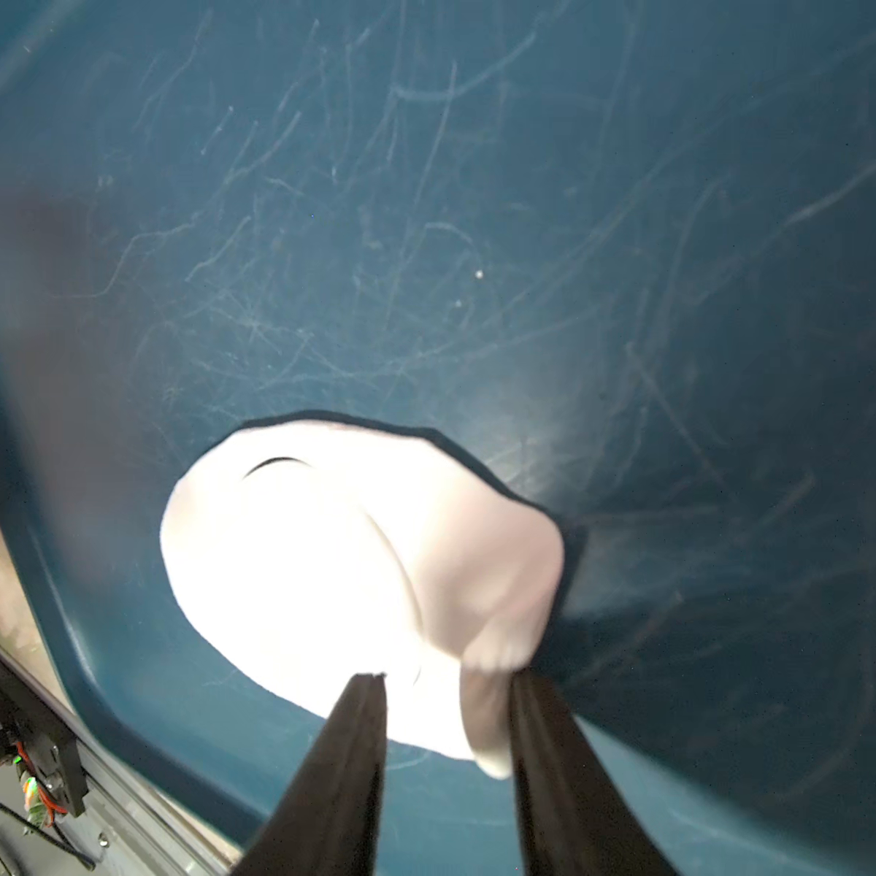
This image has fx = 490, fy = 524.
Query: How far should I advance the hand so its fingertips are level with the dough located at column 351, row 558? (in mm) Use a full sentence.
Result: Measured along the approach axis, the fingertips are short of the dough by 28 millimetres.
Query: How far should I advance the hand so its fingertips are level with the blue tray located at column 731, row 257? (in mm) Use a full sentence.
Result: Measured along the approach axis, the fingertips are short of the blue tray by 8 millimetres.
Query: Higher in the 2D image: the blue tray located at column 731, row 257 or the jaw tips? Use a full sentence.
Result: The blue tray located at column 731, row 257 is higher in the 2D image.
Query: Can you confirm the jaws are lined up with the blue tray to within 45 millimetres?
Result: Nope
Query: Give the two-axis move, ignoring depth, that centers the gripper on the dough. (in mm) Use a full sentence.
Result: The planar move that aligns the end effector with the dough is 22 millimetres left and 11 millimetres up.
